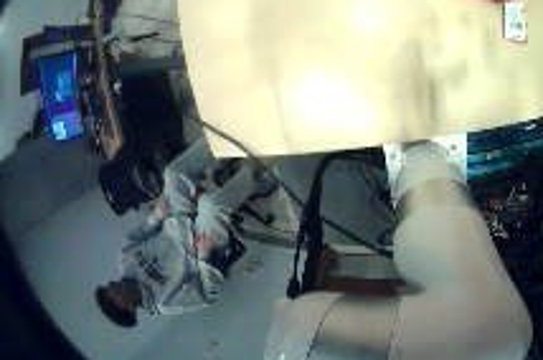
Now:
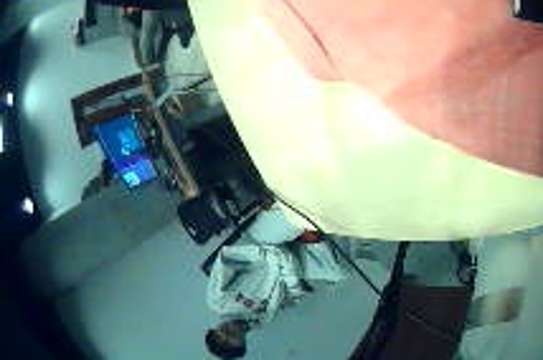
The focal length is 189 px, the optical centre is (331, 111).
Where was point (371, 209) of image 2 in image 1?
[295, 112]
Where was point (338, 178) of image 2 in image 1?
[269, 80]
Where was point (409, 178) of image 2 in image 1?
[330, 72]
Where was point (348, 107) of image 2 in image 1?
[291, 9]
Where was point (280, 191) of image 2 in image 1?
[209, 111]
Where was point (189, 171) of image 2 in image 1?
[117, 117]
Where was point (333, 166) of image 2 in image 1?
[267, 66]
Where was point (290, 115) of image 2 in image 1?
[241, 20]
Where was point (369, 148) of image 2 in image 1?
[301, 44]
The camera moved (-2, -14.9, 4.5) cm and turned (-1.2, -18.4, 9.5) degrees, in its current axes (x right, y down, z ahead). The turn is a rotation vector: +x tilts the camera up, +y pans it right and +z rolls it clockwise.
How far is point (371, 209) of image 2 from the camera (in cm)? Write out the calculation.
Match in image 1: (295, 112)
Lens distortion: too large to triangulate
Estimated depth ≈ 26.0 cm
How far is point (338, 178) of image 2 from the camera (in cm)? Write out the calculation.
Match in image 1: (269, 80)
Lens distortion: small
Corrected for the turn = (269, 80) rotated by (1.2, 18.4, -9.5) degrees = (327, 83)
Shift in y = 83 − 178 = -95 px
Pixels from centre = 83 − 111 = -28 px
Depth = (focal length × move down − pixels from centre × move ahead) ÷ shift = (189 × (-14.9) − (-28) × 4.5) ÷ (-95) = (-2816.1 − (-126)) ÷ (-95) = -2690.1 ÷ (-95) = 28.3 cm
